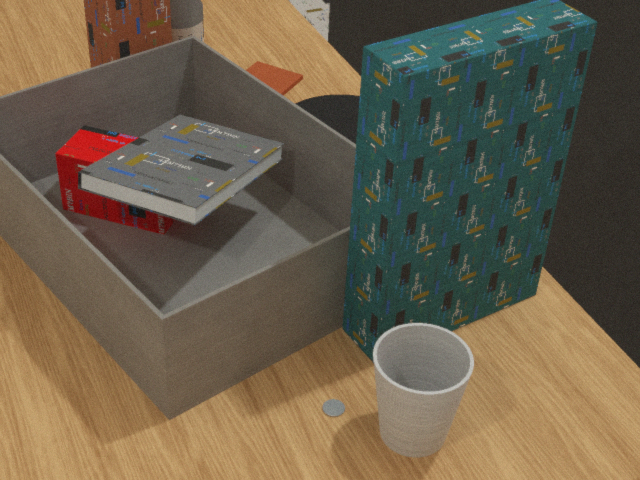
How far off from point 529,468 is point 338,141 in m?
0.386

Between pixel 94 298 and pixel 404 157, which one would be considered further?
pixel 94 298

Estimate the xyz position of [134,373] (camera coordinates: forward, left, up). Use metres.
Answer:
(0.929, 0.168, -0.121)

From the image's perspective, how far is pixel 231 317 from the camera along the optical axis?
887 millimetres

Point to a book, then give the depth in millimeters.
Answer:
(182,168), 1014 millimeters

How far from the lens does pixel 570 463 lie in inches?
34.79

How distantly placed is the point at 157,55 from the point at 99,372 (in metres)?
0.421

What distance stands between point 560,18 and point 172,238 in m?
0.469

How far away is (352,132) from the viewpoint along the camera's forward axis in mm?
1284

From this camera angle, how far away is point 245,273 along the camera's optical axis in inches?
41.78

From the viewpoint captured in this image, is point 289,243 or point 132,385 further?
point 289,243

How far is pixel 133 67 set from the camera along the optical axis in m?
1.184

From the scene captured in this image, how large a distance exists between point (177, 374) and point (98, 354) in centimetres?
12.2

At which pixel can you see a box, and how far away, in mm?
[460,166], 874 mm

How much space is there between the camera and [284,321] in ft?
3.085

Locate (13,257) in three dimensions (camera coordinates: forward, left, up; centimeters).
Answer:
(107.1, 32.0, -1.8)

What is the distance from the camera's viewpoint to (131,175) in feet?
3.239

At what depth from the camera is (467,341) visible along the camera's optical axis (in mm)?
999

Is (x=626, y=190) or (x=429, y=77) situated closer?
(x=429, y=77)
